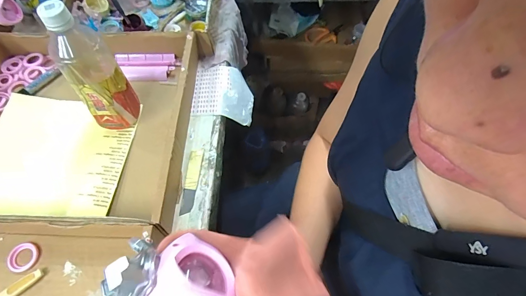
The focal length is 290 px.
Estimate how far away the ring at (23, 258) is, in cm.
38.5
